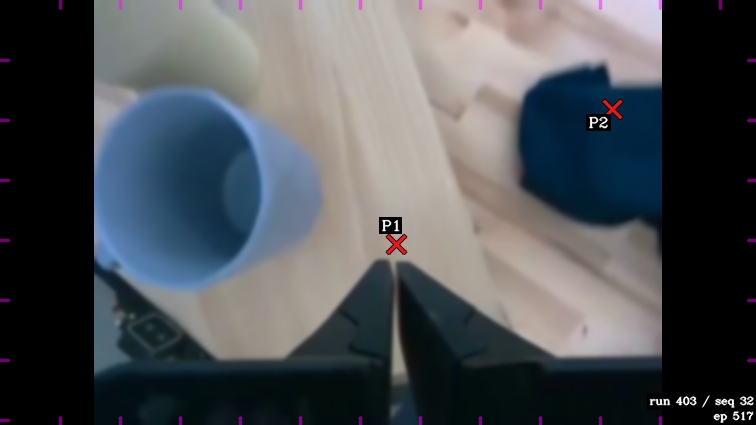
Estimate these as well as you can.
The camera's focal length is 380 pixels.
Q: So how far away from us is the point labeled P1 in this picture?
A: 242mm
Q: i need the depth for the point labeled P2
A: 321mm
